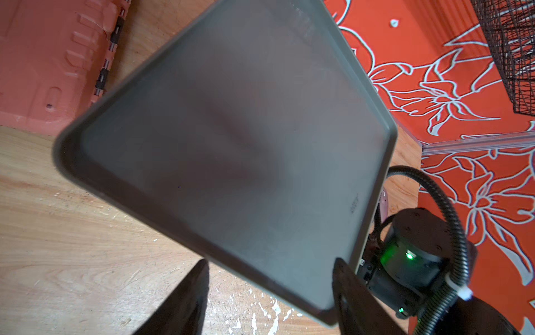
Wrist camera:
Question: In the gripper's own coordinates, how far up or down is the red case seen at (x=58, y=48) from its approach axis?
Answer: 99 mm up.

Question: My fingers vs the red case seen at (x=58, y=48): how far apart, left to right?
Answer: 210 mm left.

